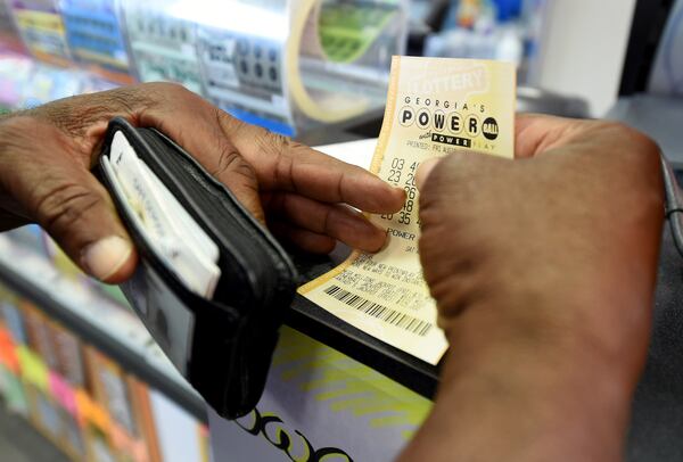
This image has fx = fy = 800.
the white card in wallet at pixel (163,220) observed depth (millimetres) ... 339
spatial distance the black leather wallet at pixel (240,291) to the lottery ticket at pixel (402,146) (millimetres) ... 151
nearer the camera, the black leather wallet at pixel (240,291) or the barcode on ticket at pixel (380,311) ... black leather wallet
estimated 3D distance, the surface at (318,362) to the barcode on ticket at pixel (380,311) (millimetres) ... 41
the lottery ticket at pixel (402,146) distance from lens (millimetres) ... 429
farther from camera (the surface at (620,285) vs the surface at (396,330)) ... surface at (396,330)
